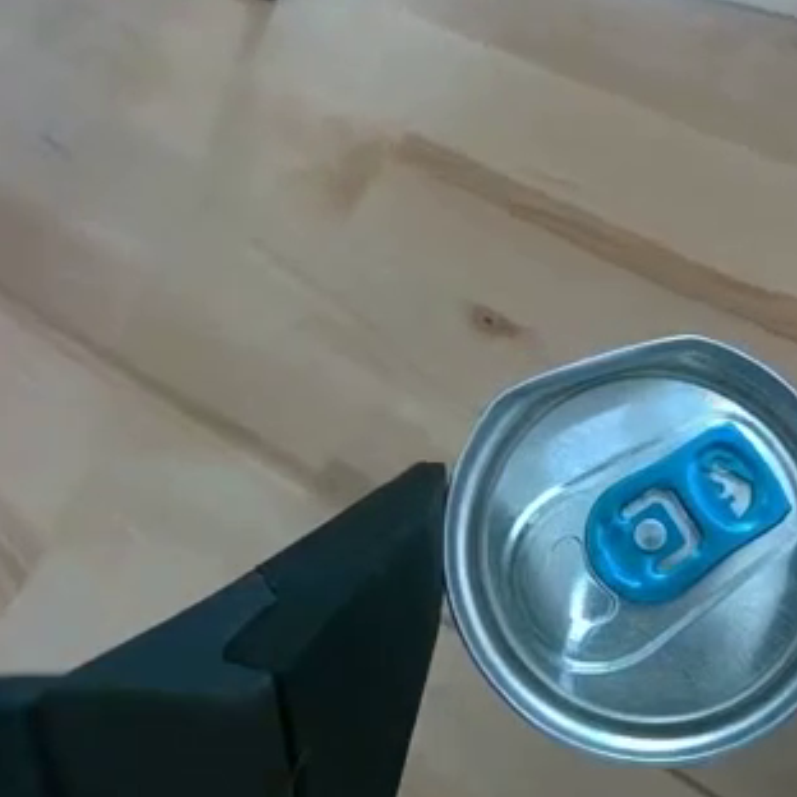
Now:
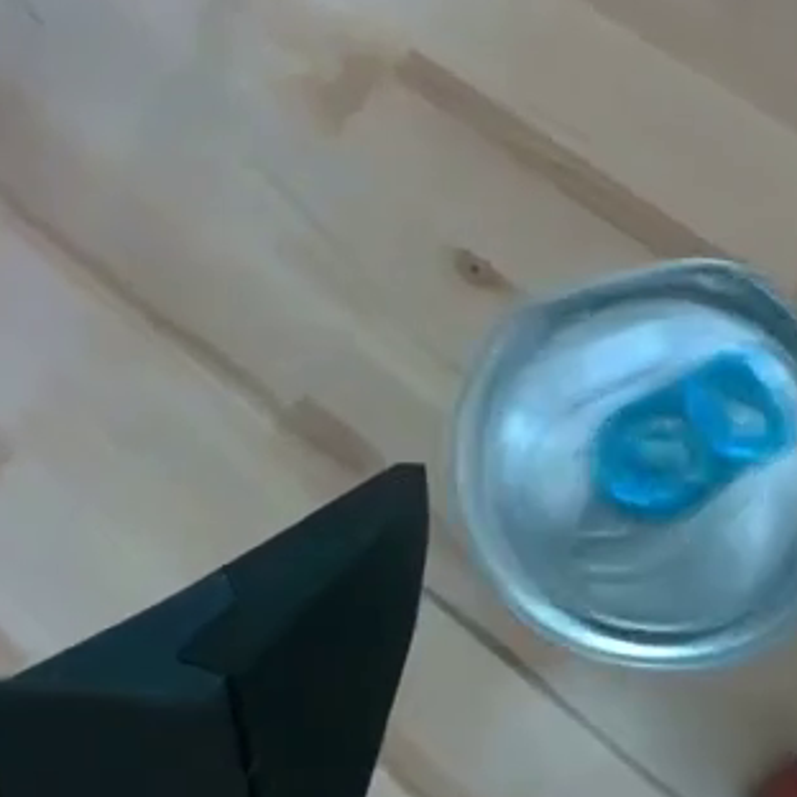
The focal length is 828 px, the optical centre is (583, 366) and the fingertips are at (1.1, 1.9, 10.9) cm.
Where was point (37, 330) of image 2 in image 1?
[70, 428]
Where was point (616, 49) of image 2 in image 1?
[599, 110]
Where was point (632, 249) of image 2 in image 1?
[641, 286]
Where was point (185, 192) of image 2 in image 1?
[205, 285]
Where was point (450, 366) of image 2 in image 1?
[473, 412]
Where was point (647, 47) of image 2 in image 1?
[627, 104]
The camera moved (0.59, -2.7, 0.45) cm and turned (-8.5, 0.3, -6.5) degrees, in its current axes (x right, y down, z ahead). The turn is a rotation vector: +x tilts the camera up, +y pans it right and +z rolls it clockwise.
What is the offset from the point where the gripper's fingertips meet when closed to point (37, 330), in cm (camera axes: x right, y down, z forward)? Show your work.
In image 1: (70, 428)
Lens distortion: small
Corrected for the turn = (70, 428) rotated by (8.5, -0.3, 6.5) degrees = (65, 246)
Disparity in y = 246 - 330 = -84 px
Pixels from centre = 246 - 366 = -120 px
Depth = (focal length × move down - pixels from centre × move ahead) / disparity = (828 × (-2.7) - (-120) × 0.45) / (-84) = (-2235.6 - (-54)) / (-84) = -2181.6 / (-84) = 26.0 cm
Right of the camera ≈ -17.3 cm
Down from the camera ≈ -1.1 cm
Offset = (right, down, depth) - fingertips = (-17.3, -1.1, 26.0) - (1.1, 1.9, 10.9) = (-18.4, -3.0, 15.1) cm
Between the fingers? no
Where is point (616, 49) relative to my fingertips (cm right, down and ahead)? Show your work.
In image 1: (599, 110)
Lens distortion: small
Corrected for the turn = (599, 110) rotated by (8.5, -0.3, 6.5) degrees = (633, -28)
Disparity in y = -28 - 49 = -77 px
Pixels from centre = -28 - 366 = -394 px
Depth = (focal length × move down - pixels from centre × move ahead) / disparity = (828 × (-2.7) - (-394) × 0.45) / (-77) = (-2235.6 - (-177.3)) / (-77) = -2058.3 / (-77) = 26.7 cm
Right of the camera = (x - centre x) × depth / focal length = (616 - 583) × 26.7 / 828 = 1.1 cm
Down from the camera = (y - centre y) × depth / focal length = (49 - 366) × 26.7 / 828 = -10.2 cm
Offset = (right, down, depth) - fingertips = (1.1, -10.2, 26.7) - (1.1, 1.9, 10.9) = (0.0, -12.1, 15.8) cm
Between the fingers? no
